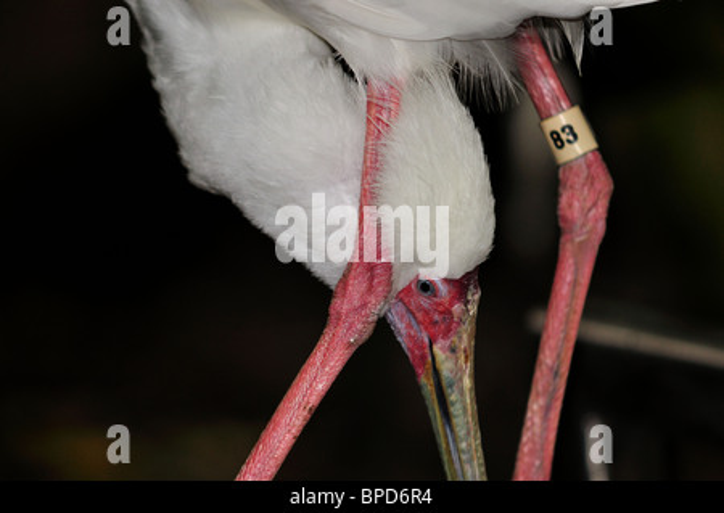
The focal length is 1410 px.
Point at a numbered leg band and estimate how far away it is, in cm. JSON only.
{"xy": [568, 135], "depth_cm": 65.2}
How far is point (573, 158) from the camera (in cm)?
65.8
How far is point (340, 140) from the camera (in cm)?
67.0
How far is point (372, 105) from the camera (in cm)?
64.4
